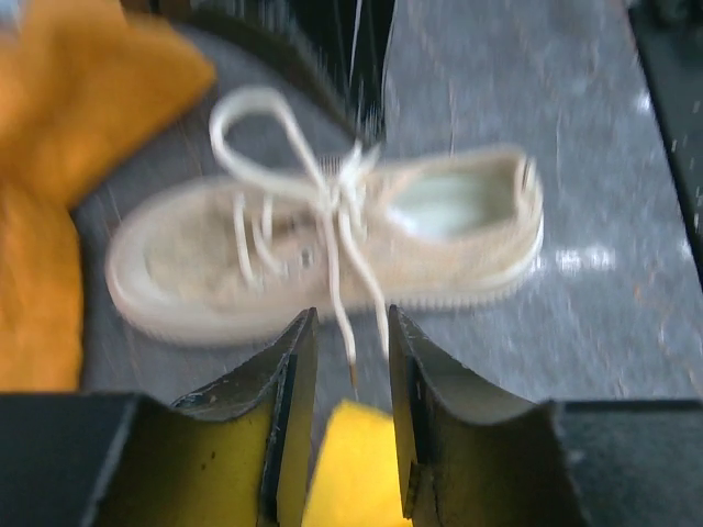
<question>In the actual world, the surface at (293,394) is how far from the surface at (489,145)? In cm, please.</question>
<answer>25.5 centimetres.</answer>
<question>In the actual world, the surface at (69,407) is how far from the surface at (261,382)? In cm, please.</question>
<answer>5.3 centimetres.</answer>
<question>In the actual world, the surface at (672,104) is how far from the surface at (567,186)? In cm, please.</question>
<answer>9.8 centimetres.</answer>
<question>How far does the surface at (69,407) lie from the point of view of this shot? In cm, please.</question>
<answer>3.3 centimetres.</answer>
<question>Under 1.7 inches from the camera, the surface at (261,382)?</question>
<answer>No.</answer>
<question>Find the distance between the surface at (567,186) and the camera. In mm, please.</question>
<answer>287 millimetres.</answer>
